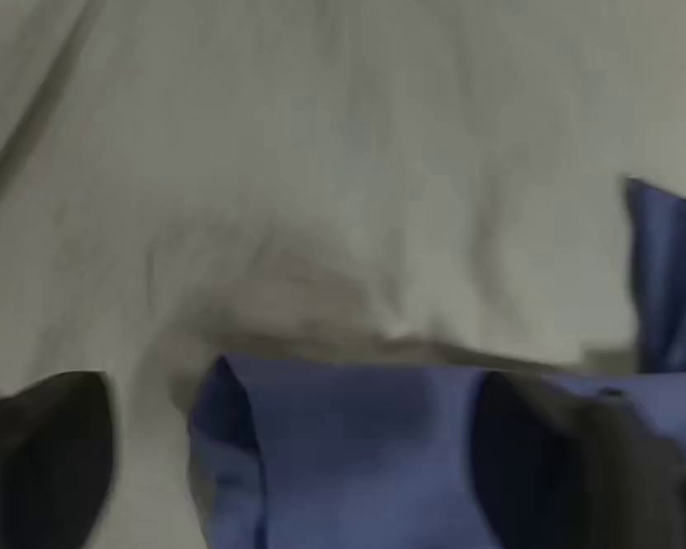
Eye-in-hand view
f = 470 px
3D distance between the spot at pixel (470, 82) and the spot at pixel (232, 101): 4.0 in.
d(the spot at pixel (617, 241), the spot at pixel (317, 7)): 6.5 in.
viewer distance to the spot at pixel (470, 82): 7.1 in.
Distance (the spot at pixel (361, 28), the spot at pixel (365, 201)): 2.9 in.
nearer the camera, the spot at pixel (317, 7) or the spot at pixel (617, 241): The spot at pixel (317, 7).
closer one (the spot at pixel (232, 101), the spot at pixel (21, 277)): The spot at pixel (21, 277).
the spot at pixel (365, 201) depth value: 6.0 in.
